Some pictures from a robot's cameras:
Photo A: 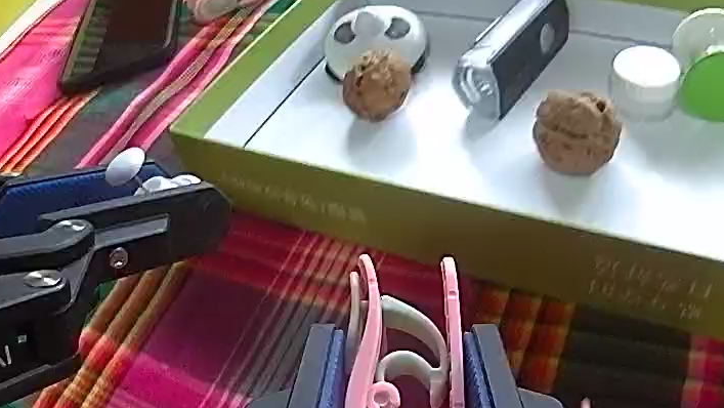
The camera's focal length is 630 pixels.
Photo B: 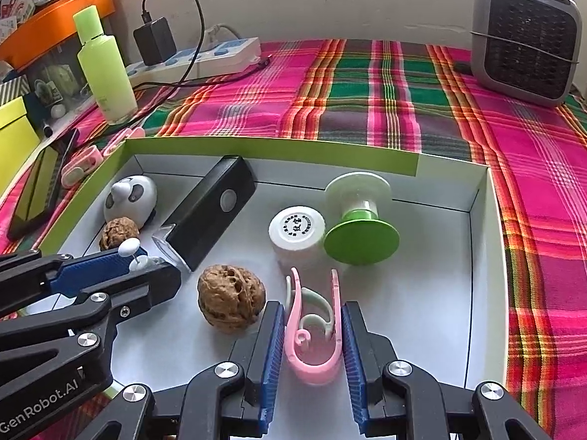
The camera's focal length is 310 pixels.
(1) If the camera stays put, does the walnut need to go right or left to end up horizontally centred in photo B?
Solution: right
